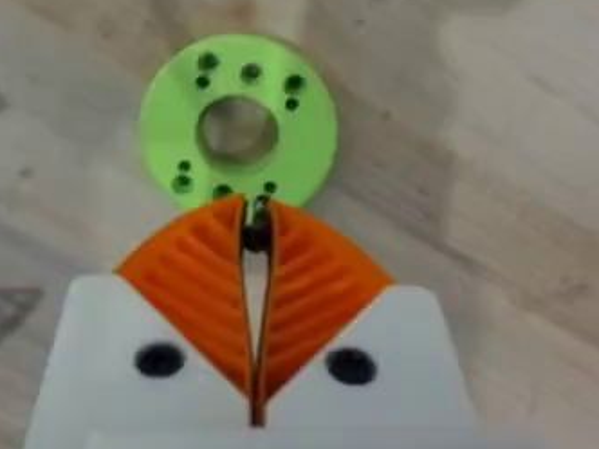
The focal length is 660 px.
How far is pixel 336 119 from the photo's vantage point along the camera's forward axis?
1.022 ft

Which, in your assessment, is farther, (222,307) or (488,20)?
(488,20)

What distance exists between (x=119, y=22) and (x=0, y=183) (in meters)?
0.102

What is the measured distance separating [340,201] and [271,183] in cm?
4.0

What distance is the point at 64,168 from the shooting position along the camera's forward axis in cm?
31.4

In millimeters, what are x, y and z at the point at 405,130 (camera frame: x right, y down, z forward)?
(49, -45, 316)

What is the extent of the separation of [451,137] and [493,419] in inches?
6.45

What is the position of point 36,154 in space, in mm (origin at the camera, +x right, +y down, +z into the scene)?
(-128, -34, 311)

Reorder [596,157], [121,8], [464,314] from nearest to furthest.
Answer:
[121,8] → [596,157] → [464,314]

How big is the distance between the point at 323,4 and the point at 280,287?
0.561 feet

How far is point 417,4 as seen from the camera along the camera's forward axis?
293 millimetres

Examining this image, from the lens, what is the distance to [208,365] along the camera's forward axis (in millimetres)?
133

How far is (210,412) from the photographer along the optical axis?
0.403 feet

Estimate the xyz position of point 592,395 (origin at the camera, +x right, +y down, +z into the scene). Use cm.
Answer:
(15.6, 9.1, 37.9)

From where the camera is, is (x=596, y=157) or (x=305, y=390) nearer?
(x=305, y=390)

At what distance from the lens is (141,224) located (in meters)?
0.327

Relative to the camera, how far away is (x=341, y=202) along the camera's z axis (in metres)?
0.328

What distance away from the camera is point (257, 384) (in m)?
0.139

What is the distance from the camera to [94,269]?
336 mm

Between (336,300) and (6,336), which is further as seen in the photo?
(6,336)

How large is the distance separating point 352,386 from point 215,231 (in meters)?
0.061

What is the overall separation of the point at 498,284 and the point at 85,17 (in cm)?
24.1

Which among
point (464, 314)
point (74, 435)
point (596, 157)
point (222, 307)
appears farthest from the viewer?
point (464, 314)
